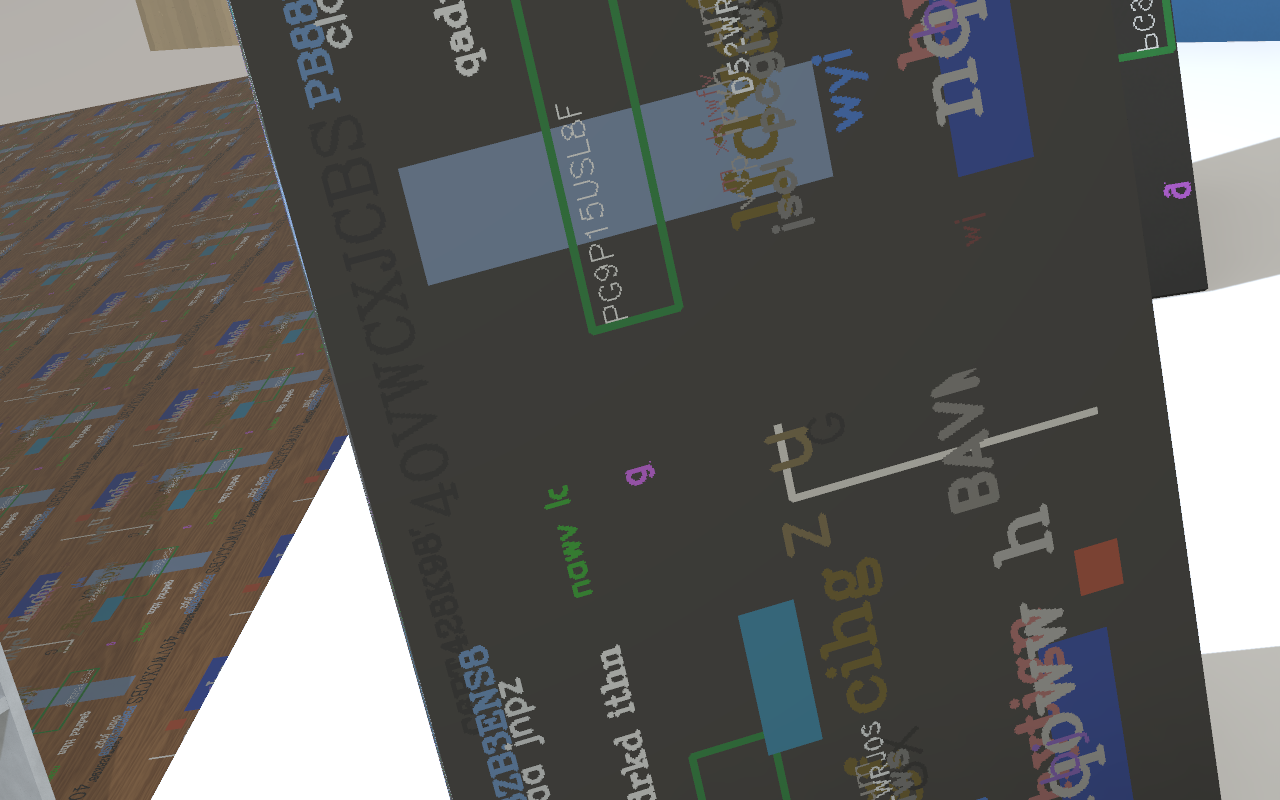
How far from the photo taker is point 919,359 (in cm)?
26.1

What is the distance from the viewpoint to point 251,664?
41.9 centimetres

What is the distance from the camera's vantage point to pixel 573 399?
253 millimetres

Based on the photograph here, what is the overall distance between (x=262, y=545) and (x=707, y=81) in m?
2.199

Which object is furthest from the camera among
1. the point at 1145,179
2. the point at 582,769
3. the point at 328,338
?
the point at 1145,179

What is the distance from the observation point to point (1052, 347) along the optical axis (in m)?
0.265

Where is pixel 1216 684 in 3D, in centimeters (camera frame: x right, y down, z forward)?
(8.9, 4.4, 33.8)

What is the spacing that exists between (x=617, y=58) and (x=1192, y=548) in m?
0.182

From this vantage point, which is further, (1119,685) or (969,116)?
(1119,685)

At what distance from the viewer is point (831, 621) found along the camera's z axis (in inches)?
10.61

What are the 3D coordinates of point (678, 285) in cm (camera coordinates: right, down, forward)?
(0.4, -1.3, 25.2)

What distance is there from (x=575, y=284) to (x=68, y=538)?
239.3 cm

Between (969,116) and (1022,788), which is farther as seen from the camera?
(1022,788)

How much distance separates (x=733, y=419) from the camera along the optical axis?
0.259 metres

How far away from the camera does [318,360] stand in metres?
2.979

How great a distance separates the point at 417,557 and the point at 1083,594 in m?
0.085

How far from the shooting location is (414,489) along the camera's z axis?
25.2 cm

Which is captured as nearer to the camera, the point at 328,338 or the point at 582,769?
the point at 328,338

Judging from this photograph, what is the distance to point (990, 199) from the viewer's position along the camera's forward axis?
0.257m

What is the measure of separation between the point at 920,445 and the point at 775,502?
0.019m

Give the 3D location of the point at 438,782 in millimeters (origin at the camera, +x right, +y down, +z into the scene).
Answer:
(-33, 63, 361)

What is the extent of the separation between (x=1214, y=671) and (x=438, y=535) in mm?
145

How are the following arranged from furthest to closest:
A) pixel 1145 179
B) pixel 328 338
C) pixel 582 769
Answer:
pixel 1145 179 → pixel 582 769 → pixel 328 338
